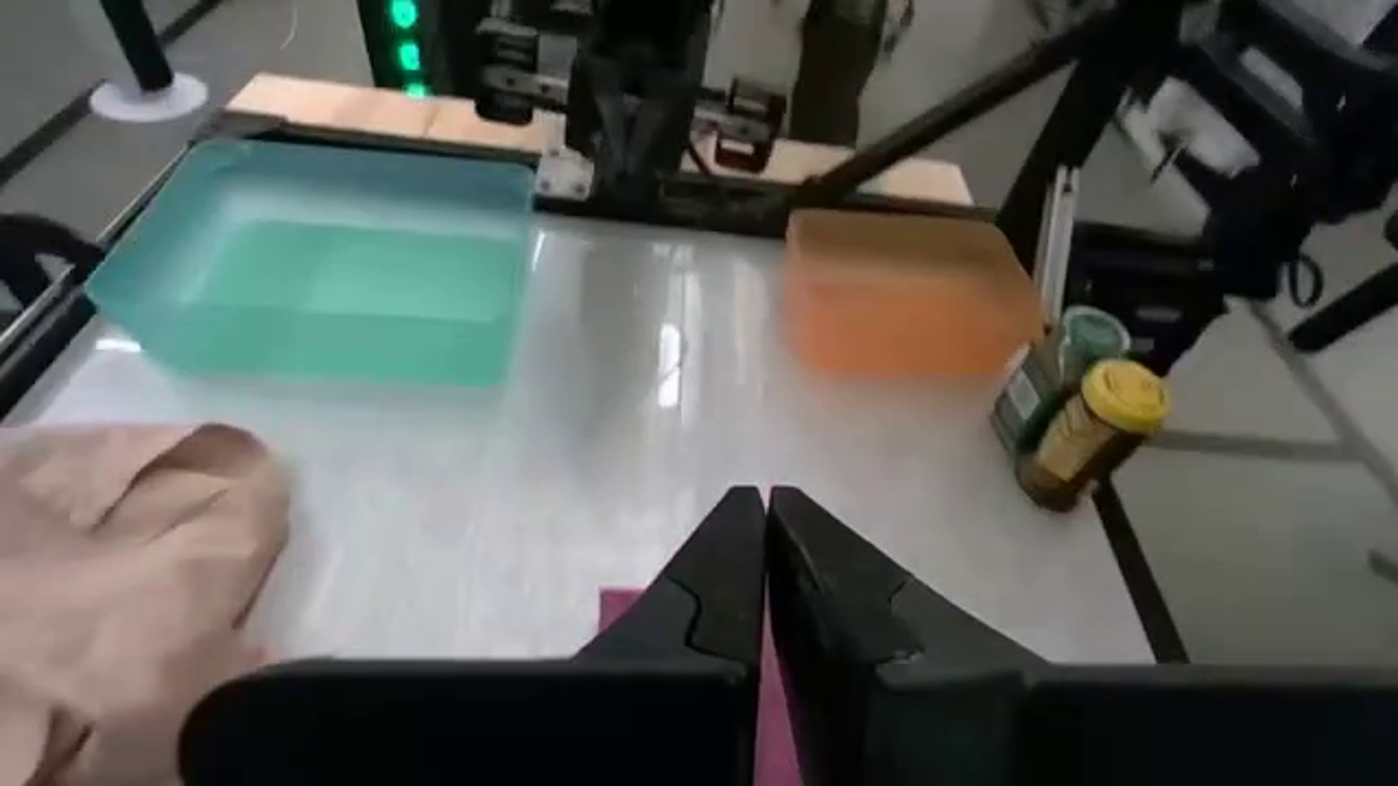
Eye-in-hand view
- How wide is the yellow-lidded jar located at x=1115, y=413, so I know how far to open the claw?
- 47 mm
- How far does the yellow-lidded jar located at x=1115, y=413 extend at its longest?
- 112 mm
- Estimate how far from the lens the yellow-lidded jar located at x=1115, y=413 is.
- 418 mm
